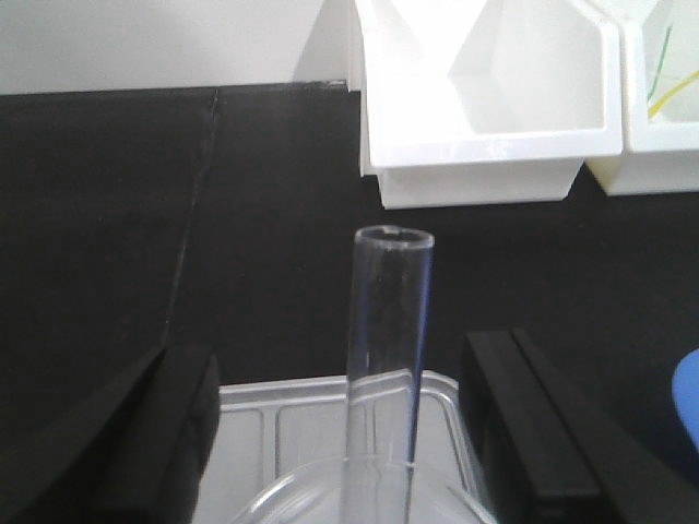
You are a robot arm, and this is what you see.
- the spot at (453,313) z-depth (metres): 0.317
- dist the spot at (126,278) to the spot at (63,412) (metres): 0.094
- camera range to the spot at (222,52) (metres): 0.512
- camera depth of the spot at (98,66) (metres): 0.512
